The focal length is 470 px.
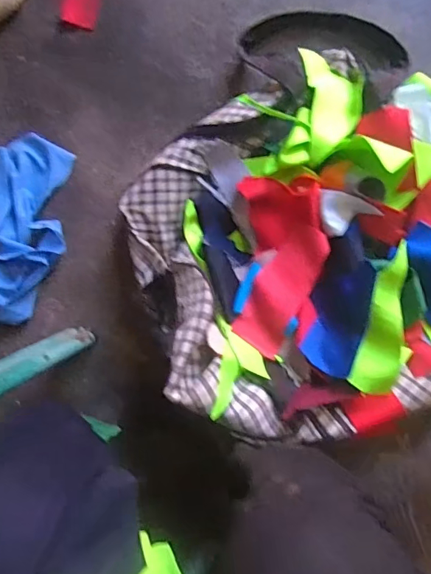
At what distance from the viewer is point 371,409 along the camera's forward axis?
1.921 ft

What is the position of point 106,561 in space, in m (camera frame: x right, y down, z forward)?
(-0.065, 0.164, 0.277)

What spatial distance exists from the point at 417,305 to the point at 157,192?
0.355 m

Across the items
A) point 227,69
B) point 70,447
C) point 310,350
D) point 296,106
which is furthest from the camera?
point 227,69

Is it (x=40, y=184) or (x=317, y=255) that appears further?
(x=40, y=184)

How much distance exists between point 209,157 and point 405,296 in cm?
30.4

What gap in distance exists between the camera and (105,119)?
694 mm

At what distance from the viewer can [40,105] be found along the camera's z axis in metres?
0.704

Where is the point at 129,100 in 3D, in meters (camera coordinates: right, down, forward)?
(-0.127, -0.275, 0.693)

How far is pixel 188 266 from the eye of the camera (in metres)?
0.570

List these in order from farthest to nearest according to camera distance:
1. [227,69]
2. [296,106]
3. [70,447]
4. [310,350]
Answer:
[227,69]
[296,106]
[310,350]
[70,447]

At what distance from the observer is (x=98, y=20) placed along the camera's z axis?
0.704 metres

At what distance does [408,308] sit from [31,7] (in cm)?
69.1

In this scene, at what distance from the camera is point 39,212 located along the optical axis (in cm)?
69.0

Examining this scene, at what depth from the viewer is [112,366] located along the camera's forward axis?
687mm

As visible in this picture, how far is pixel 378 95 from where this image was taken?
0.572 meters

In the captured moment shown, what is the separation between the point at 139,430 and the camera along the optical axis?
679mm

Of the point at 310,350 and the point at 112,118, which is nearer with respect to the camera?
the point at 310,350

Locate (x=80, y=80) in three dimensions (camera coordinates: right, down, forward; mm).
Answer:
(-201, -308, 704)

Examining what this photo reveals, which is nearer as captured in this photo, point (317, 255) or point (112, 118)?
point (317, 255)

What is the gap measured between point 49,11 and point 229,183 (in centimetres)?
39.2

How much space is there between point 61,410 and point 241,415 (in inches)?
8.75

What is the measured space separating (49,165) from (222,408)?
433 millimetres
